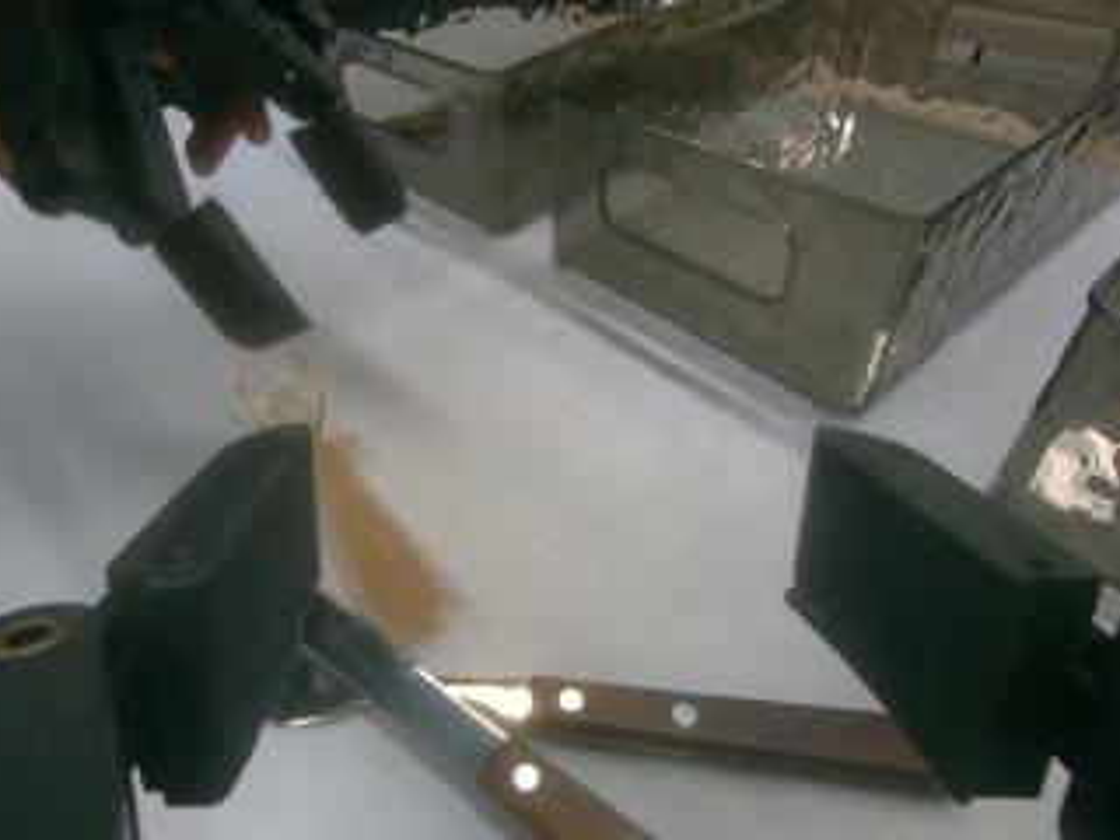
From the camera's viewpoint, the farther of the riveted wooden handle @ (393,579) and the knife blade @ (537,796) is the riveted wooden handle.
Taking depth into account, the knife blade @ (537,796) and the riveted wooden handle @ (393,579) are 7 centimeters apart.
